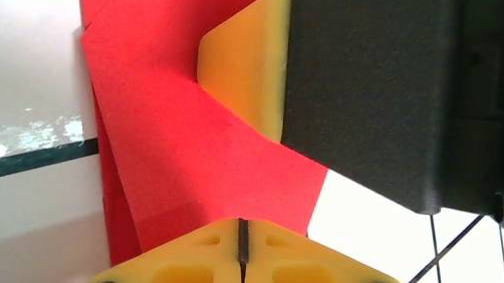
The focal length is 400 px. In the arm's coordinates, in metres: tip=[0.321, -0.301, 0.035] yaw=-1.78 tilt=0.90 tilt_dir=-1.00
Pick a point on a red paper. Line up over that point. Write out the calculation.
Red paper: at (194, 167)
Where the gripper would land: (183, 223)
Gap right in the picture ≈ 0.003 m
Gap up in the picture ≈ 0.015 m
Picture right, in the arm's axes = (cos(yaw), sin(yaw)) = (cos(-1.78), sin(-1.78)) = (-0.208, -0.978)
Picture up, in the arm's axes = (-sin(yaw), cos(yaw)) = (0.978, -0.208)
Move = gap right × picture right + gap up × picture up = 0.003 × (-0.208, -0.978) + 0.015 × (0.978, -0.208) = (0.014, -0.006) m
Goal = tip + move = (0.321, -0.301) + (0.014, -0.006) = (0.335, -0.307) m
Length of the move = √(0.014² + (-0.006)²) = 0.015 m
Lined up before the move (within 0.02 m)? 0.015 < 0.02, so yes
